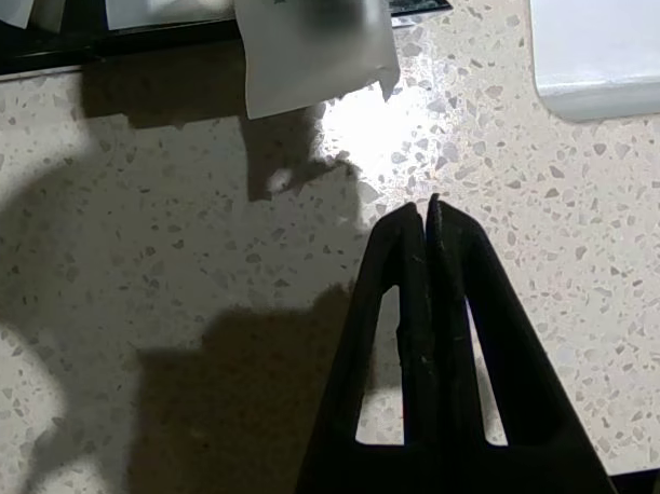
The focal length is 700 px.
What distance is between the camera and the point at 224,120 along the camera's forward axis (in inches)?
8.78

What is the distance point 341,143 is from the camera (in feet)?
0.741

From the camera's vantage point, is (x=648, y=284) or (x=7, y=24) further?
(x=648, y=284)

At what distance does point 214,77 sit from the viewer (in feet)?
0.724

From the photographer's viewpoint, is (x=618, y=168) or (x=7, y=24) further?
(x=618, y=168)

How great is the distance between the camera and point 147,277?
230 millimetres

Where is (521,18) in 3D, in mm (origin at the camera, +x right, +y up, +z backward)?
(61, 73, -222)

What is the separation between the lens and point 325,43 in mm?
152

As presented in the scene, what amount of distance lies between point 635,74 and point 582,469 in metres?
0.322

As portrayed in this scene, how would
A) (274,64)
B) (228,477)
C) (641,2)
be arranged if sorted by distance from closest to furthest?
(274,64) → (228,477) → (641,2)

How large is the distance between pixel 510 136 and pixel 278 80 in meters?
0.104

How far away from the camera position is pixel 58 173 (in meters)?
0.223

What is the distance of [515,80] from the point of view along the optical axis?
22.5 centimetres

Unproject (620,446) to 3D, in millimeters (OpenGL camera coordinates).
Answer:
(106, -73, -247)

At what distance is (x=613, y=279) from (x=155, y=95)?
0.163 m

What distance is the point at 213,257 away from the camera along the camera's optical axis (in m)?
0.230

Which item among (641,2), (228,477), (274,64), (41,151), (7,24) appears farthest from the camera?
(641,2)

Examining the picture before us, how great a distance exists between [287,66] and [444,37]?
0.089m

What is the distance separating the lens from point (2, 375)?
23.3 cm

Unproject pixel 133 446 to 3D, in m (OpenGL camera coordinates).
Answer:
(-0.066, -0.068, -0.240)

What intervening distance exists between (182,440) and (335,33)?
151 mm

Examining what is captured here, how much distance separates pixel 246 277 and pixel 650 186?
5.48 inches
